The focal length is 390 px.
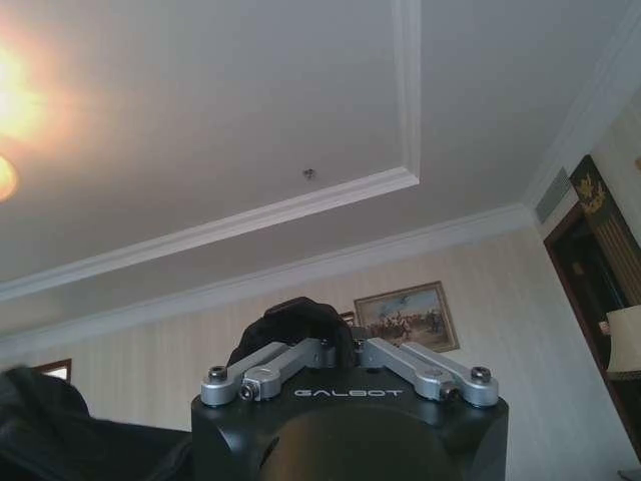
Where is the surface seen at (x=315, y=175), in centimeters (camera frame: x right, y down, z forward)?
(0.5, -47.4, 273.5)

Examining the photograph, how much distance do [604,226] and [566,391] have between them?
4.581 ft

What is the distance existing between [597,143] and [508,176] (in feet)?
2.501

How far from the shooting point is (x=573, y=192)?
2761 millimetres

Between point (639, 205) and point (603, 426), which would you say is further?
point (603, 426)

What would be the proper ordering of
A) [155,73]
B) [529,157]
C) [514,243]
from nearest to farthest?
1. [155,73]
2. [529,157]
3. [514,243]

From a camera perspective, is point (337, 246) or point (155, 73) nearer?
point (155, 73)

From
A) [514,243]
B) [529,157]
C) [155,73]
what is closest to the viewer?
[155,73]

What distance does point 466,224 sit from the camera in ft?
11.887

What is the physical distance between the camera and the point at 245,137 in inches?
87.79

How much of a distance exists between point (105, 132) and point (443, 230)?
2.845 meters

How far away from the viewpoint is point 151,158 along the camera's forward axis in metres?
2.249

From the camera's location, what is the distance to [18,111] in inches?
69.88

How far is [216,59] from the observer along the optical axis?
5.620 ft

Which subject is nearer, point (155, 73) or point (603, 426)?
point (155, 73)

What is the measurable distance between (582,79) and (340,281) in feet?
7.834

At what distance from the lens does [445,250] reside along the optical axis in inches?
141.53

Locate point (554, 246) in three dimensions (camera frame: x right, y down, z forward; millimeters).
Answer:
(1988, 15, 3241)

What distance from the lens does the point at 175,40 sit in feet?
5.235

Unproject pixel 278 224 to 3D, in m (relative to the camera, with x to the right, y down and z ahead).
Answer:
(-0.281, -0.148, 3.047)

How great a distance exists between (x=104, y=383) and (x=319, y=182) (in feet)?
10.159

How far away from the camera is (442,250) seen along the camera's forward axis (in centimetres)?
360.0

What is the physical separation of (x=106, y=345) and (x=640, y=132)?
4.697m
